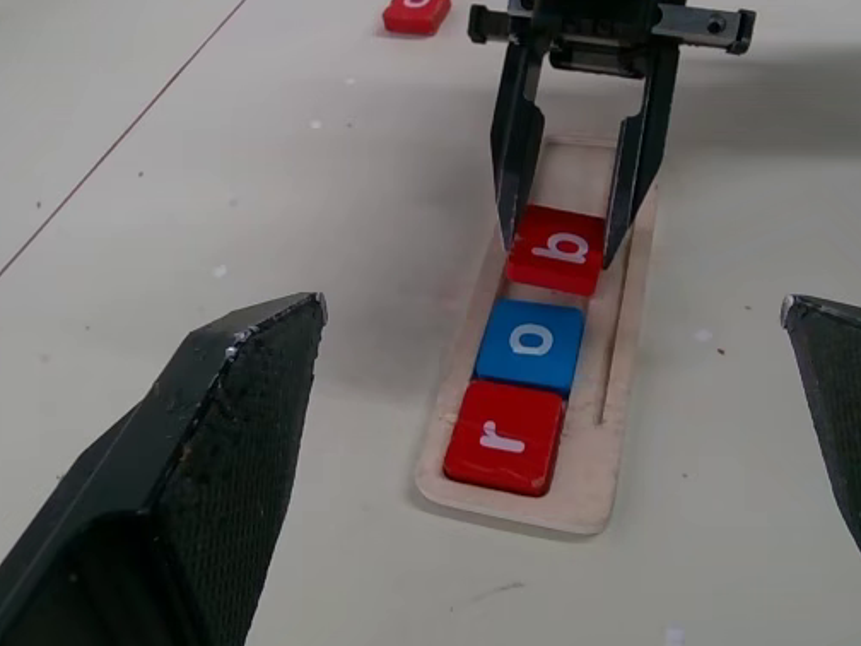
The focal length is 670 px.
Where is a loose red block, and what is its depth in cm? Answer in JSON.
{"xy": [417, 9], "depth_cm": 35.2}
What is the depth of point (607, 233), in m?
0.225
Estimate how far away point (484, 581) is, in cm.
18.2
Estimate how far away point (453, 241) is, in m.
0.259
